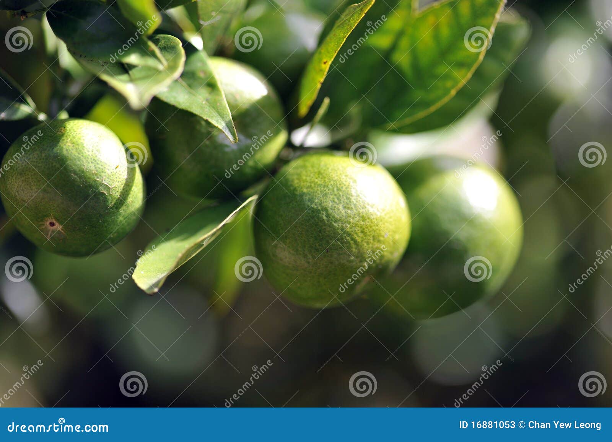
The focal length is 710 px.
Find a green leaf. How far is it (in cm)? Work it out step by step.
Pixel: (482, 76)
Edge pixels: (415, 132), (528, 22)
Apparent size = sqrt((528 - 415)^2 + (132 - 22)^2) = 158 px
Actual size: about 4.8 cm
Depth = focal length * actual size / apparent size = 710 * 4.8 / 158 = 21.6 cm
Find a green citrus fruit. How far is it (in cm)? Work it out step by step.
Pixel: (453, 238)
Edge pixels: (427, 318), (477, 166)
Apparent size = sqrt((477 - 427)^2 + (318 - 166)^2) = 160 px
Actual size: about 4.9 cm
Depth = focal length * actual size / apparent size = 710 * 4.9 / 160 = 21.7 cm
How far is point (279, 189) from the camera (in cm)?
19.3
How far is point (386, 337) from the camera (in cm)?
26.9
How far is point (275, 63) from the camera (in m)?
0.21
